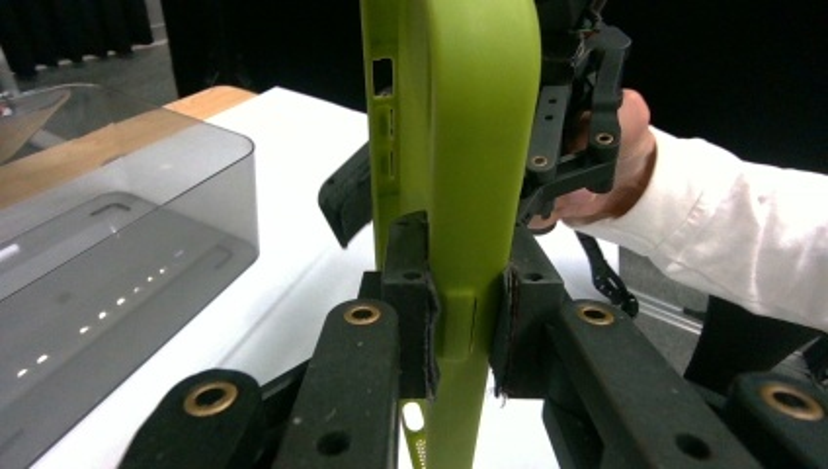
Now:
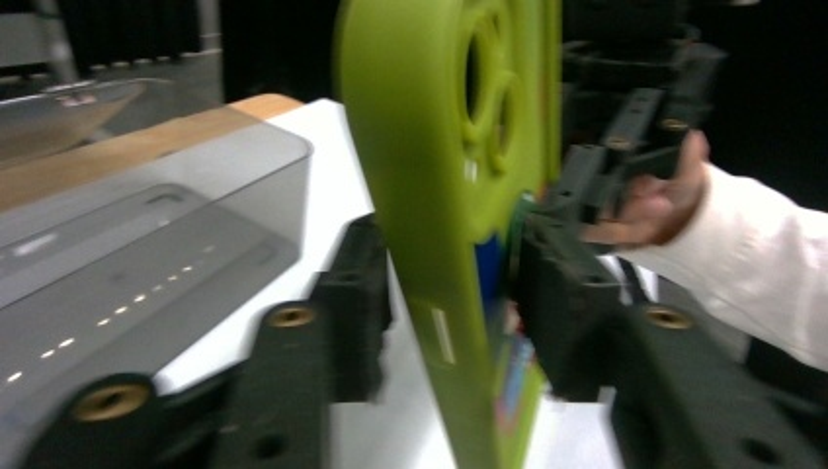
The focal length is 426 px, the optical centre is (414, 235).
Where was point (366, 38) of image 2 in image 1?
moved
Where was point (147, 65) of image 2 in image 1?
[94, 61]
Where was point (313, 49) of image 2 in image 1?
[267, 34]
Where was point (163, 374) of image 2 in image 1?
[120, 390]
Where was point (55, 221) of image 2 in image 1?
out of view
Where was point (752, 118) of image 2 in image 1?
[707, 73]
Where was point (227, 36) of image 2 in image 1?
[169, 27]
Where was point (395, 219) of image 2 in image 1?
moved
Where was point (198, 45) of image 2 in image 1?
[150, 36]
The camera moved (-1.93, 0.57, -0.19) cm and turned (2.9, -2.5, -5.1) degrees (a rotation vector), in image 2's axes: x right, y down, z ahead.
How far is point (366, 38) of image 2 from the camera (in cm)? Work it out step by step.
Same point in image 1: it moved, so can't triangulate
Depth by eye ≈ 7.0 cm
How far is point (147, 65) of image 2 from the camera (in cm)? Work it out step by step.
Same point in image 1: (94, 61)
Lens distortion: small
Without the rotation = (94, 61) rotated by (-2.9, 2.5, 5.1) degrees = (143, 65)
Parallax in x = 143 − 147 = -4 px, too small to triangulate
Depth by eye ≈ 208.8 cm
